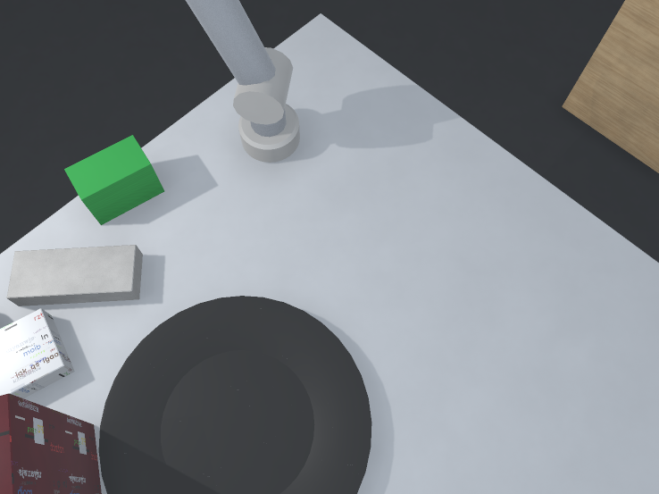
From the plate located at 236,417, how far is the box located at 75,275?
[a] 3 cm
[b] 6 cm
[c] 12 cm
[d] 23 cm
d
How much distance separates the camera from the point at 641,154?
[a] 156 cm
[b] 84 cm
a
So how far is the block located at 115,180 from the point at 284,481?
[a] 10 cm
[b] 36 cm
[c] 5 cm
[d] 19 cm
b
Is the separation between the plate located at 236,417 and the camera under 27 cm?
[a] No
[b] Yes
a
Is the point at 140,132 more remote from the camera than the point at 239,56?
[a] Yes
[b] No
a
